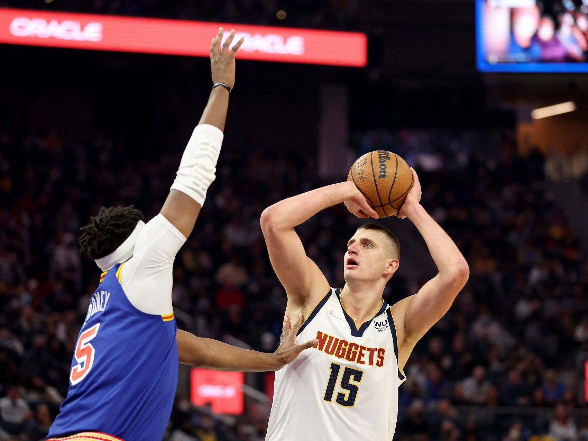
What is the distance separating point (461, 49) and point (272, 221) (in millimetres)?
20317

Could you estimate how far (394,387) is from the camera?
4.02m

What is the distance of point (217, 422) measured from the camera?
36.1ft

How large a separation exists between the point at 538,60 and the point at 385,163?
46.7 ft

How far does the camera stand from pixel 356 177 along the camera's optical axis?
4386 mm

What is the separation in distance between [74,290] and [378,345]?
35.1 feet

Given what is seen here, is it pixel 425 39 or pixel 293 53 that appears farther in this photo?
pixel 425 39

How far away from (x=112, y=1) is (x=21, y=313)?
8.62 meters

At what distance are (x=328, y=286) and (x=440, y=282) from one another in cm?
67

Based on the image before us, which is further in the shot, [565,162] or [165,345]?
[565,162]

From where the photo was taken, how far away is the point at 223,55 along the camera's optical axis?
10.6 ft

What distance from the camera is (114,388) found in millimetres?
2809

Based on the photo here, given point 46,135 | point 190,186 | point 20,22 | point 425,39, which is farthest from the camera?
point 425,39

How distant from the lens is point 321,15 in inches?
736

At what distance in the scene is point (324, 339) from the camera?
158 inches

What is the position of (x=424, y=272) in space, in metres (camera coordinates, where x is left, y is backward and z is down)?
(-3.34, -18.67, 1.33)

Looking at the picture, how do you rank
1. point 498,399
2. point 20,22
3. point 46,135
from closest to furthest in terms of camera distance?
point 498,399 → point 20,22 → point 46,135

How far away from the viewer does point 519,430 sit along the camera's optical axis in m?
11.9

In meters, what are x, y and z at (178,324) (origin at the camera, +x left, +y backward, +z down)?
(2.04, -12.88, 1.85)

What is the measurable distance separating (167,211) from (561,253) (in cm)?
1729

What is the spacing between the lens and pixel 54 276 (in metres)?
14.2

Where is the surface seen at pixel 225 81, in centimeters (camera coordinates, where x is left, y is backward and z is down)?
(30, -317, -61)

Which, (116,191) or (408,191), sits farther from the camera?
(116,191)
